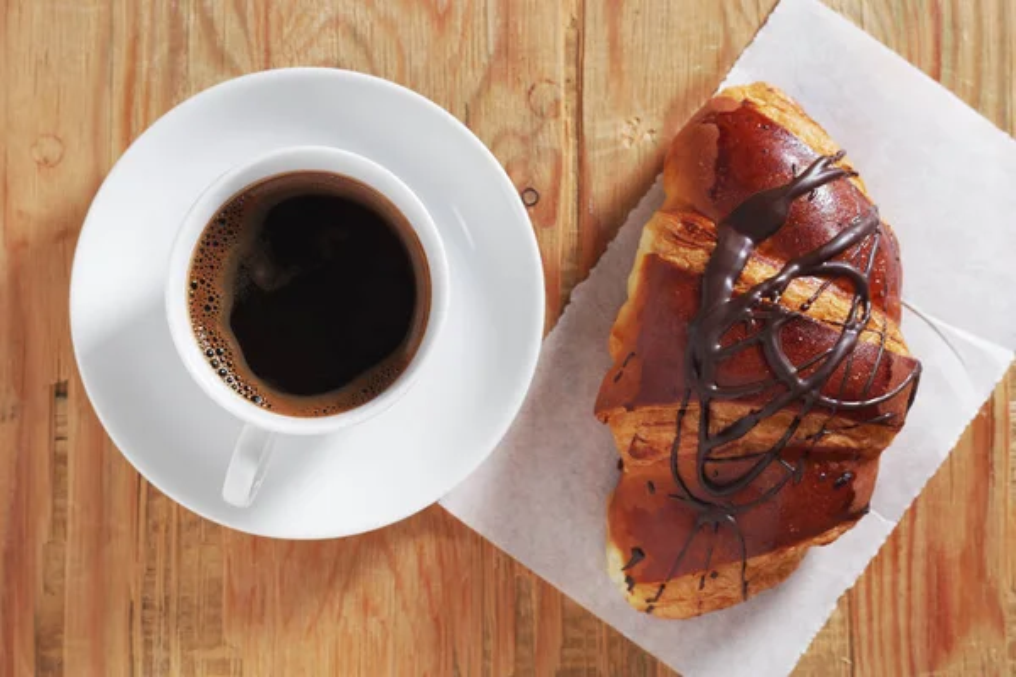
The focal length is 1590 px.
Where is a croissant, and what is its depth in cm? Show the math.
Pixel: (749, 357)
Edge pixels: (703, 611), (789, 99)
Size in pixels = √((789 − 703)² + (611 − 99)²) = 519 px
Real size ≈ 16.5 cm
Distance from the camera = focal length × real size ÷ size in pixels = 1590 × 16.5 ÷ 519 = 50.5 cm
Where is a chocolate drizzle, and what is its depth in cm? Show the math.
Pixel: (781, 369)
Edge pixels: (703, 586), (839, 153)
Size in pixels = √((839 − 703)² + (586 − 153)²) = 454 px
Real size ≈ 14.2 cm
Distance from the camera = focal length × real size ÷ size in pixels = 1590 × 14.2 ÷ 454 = 49.7 cm
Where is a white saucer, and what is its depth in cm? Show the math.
Pixel: (376, 445)
Edge pixels: (75, 269), (539, 344)
Size in pixels = √((539 − 75)² + (344 − 269)²) = 470 px
Real size ≈ 14.7 cm
Distance from the camera = focal length × real size ÷ size in pixels = 1590 × 14.7 ÷ 470 = 49.7 cm
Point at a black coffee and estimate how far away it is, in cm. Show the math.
Pixel: (309, 293)
Edge pixels: (295, 173), (322, 415)
Size in pixels = √((322 − 295)² + (415 − 173)²) = 244 px
Real size ≈ 7.5 cm
Distance from the camera = focal length × real size ÷ size in pixels = 1590 × 7.5 ÷ 244 = 48.9 cm
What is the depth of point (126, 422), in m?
0.49
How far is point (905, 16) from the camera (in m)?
0.56
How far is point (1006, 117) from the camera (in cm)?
55.9
